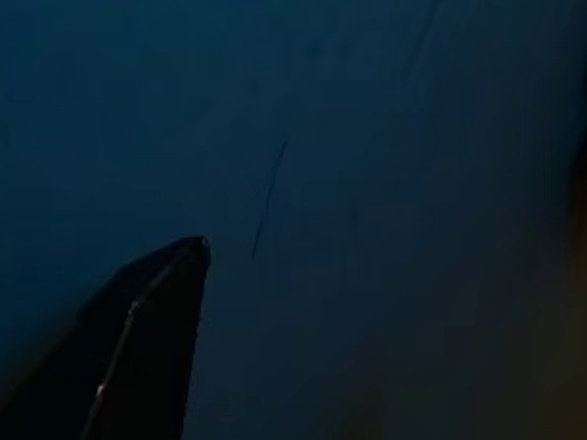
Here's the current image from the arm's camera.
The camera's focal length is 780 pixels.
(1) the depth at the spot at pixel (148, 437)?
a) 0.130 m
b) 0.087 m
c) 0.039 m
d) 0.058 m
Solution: b
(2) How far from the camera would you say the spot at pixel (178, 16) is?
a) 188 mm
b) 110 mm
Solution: b
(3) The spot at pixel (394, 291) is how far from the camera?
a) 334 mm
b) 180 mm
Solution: b
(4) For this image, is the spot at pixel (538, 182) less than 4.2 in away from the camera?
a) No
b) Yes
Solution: a
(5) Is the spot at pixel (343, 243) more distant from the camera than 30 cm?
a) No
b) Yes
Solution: a
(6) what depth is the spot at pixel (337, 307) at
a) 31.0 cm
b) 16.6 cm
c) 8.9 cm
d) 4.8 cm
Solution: b
